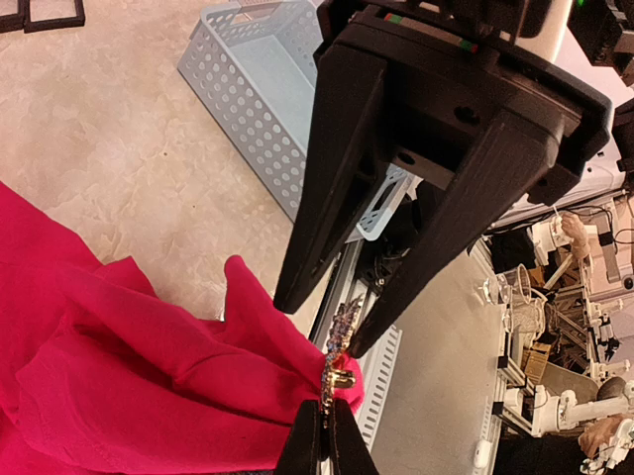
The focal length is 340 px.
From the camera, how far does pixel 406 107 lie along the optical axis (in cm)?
10.8

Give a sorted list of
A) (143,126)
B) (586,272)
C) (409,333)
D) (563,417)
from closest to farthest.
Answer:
(143,126), (409,333), (563,417), (586,272)

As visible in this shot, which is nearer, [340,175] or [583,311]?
[340,175]

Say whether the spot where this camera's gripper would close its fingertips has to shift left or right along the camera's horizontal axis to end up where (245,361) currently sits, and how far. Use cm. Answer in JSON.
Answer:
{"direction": "left", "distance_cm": 2.4}

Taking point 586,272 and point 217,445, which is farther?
point 586,272

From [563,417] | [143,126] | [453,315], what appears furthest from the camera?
[563,417]

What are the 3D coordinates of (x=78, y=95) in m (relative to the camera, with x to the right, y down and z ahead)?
(-0.223, -0.131, 0.255)

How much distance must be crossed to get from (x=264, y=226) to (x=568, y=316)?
133.25 inches

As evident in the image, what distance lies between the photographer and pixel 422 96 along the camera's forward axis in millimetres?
91

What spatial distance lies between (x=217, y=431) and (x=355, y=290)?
347mm

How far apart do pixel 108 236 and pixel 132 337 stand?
175mm

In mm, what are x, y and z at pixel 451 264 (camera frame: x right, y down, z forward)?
(257, 57, 624)

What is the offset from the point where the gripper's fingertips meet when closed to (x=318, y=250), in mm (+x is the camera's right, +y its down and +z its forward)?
(0, -48, 6)

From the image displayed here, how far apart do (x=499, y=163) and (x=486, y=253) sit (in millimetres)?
790

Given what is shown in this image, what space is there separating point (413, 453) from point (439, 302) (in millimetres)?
256

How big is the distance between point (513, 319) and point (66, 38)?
1024 mm

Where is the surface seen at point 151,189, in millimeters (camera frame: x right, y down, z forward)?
(-150, -41, 291)

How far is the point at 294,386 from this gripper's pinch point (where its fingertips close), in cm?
1.4

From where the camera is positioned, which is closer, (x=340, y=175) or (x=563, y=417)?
(x=340, y=175)

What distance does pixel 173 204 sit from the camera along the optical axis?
11.94 inches

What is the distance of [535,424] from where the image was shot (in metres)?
0.72

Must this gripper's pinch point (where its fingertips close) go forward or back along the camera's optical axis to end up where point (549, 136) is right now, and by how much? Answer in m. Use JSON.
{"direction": "back", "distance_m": 0.020}

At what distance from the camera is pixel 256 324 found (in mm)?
135

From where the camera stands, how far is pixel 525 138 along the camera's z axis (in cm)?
7.3

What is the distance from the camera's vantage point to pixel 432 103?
91mm

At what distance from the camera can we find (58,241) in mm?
214

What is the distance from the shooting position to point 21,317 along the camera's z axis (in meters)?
0.17
